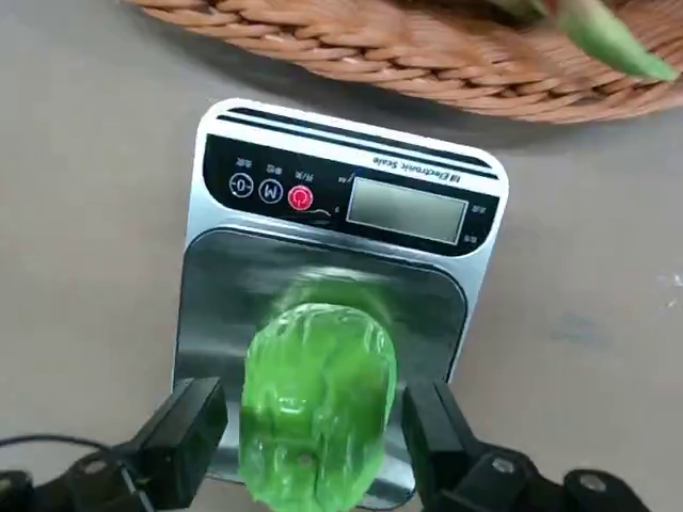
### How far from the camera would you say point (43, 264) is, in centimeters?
Approximately 23.2 cm.

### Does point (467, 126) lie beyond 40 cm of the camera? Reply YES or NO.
NO

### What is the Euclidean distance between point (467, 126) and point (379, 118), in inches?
Around 1.7 in.

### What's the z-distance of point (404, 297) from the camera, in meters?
Point (404, 297) sits about 0.202 m away.

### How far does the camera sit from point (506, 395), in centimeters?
Looks like 24.0 cm.

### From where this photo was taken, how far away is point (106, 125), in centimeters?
About 21.0 cm from the camera.

